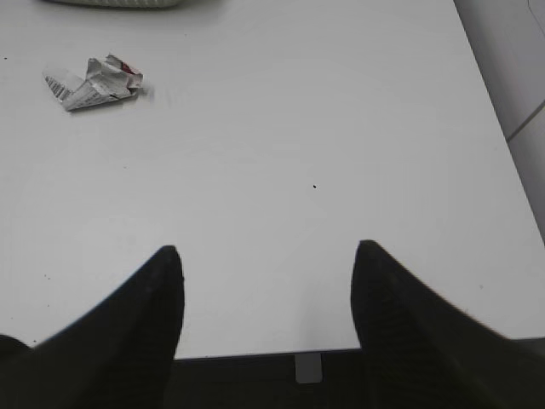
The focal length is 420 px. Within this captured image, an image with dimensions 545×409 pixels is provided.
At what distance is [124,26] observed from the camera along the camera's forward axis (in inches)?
17.27

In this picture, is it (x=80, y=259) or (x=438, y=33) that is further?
(x=438, y=33)

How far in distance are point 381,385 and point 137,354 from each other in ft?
0.188

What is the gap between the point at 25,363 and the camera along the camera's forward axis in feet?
0.218

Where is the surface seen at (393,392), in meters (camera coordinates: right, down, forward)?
(0.026, 0.044, 0.091)

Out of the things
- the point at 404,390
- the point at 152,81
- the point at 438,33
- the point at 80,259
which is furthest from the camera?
the point at 438,33

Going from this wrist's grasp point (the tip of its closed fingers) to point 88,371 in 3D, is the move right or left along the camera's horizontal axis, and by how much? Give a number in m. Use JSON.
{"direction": "left", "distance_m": 0.027}

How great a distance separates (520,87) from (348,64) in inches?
6.26

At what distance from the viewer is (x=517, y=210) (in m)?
0.357

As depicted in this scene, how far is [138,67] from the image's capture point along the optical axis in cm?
41.3

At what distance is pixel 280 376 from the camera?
11.56 inches

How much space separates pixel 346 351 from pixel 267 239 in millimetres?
100

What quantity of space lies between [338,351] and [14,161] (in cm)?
30.5

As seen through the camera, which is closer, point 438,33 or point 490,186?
point 490,186

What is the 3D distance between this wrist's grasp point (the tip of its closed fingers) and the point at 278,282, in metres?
0.202

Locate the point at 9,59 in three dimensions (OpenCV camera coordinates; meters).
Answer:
(-0.258, -0.127, 0.411)

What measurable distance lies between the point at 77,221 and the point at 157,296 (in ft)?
0.894

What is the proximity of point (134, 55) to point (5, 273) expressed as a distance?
231 mm

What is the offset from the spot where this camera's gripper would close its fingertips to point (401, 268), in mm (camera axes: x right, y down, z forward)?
(32, -6, -20)

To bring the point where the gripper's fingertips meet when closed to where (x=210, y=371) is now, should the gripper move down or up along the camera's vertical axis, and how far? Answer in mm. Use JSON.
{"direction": "down", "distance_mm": 101}

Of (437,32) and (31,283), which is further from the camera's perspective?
(437,32)

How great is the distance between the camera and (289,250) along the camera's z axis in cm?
33.0

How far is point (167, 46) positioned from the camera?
429 mm

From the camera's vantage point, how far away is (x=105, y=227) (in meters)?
0.332

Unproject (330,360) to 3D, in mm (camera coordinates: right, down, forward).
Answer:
(40, 122, 299)

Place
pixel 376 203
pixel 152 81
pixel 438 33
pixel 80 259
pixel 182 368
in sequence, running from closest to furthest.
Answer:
pixel 182 368
pixel 80 259
pixel 376 203
pixel 152 81
pixel 438 33

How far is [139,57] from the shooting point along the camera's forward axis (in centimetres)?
41.9
